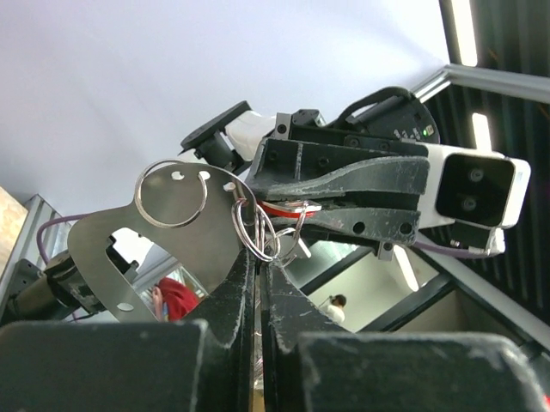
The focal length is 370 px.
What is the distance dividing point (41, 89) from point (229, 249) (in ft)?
2.11

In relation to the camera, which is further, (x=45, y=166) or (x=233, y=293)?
(x=45, y=166)

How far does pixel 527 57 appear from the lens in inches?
103.41

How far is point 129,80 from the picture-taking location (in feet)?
2.20

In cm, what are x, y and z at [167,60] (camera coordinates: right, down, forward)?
(-20.2, -27.2, 68.3)

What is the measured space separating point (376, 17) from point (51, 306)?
0.81 m

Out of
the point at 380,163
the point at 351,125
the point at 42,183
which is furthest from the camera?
the point at 42,183

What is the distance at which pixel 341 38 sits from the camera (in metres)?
0.80

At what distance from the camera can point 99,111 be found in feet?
2.21

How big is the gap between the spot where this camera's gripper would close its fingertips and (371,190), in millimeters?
92

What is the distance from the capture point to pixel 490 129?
11.304ft

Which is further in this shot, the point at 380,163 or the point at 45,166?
the point at 45,166

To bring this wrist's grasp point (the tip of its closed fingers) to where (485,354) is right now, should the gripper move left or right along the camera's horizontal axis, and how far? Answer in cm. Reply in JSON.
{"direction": "right", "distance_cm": 2.6}

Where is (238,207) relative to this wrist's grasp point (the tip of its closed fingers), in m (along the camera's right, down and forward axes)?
(-0.008, -0.019, 0.006)

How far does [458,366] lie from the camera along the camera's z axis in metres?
0.03

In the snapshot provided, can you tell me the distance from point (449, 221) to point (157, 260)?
2.374 feet

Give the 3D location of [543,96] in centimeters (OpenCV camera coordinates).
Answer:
(57.7, -23.6, 81.9)

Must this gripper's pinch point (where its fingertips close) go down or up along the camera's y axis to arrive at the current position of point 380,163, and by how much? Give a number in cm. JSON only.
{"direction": "up", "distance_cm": 4.3}

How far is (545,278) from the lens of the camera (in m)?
3.66

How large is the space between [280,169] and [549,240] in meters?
4.04

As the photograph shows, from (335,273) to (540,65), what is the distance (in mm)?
3083

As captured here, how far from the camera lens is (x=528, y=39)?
2542mm

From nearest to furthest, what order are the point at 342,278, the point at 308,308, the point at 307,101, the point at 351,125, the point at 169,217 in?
the point at 308,308, the point at 169,217, the point at 351,125, the point at 307,101, the point at 342,278

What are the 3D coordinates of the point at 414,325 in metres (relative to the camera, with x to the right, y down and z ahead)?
(1.601, 1.380, 4.331)

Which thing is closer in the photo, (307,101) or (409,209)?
(409,209)

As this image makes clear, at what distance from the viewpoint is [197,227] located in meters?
0.16

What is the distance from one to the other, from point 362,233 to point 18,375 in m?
0.20
